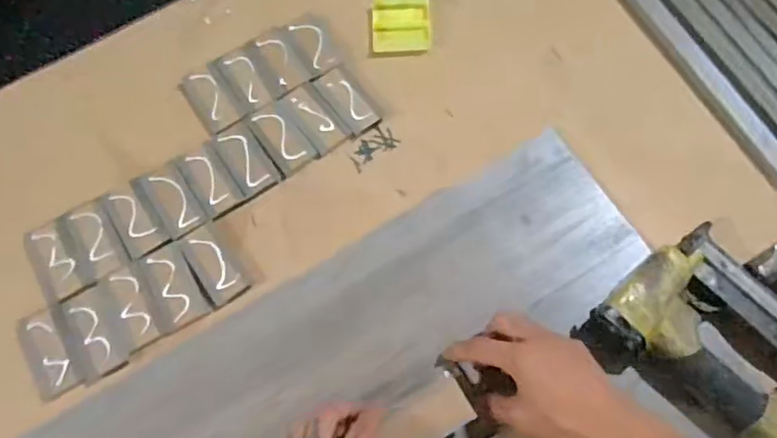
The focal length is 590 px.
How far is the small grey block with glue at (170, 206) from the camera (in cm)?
58.9
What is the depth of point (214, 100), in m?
0.626
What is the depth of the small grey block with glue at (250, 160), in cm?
60.0
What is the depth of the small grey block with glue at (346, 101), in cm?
61.9
